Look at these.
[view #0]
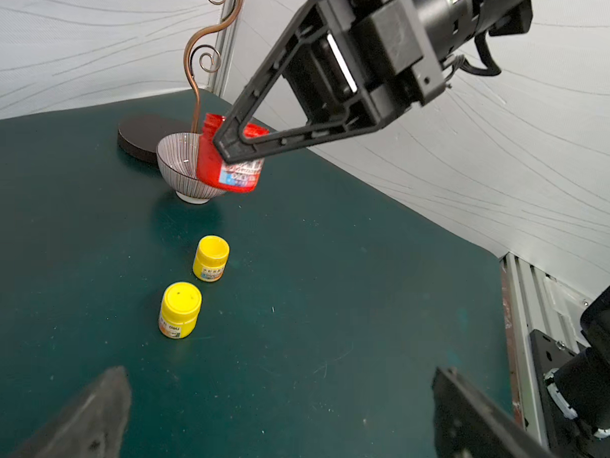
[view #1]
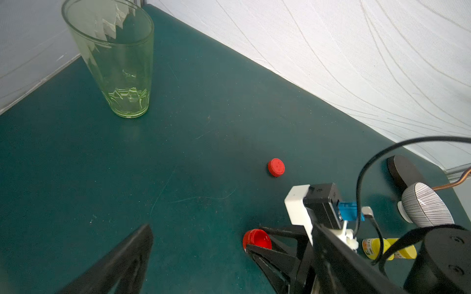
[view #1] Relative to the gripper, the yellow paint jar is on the right.
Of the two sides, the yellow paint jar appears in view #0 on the left.
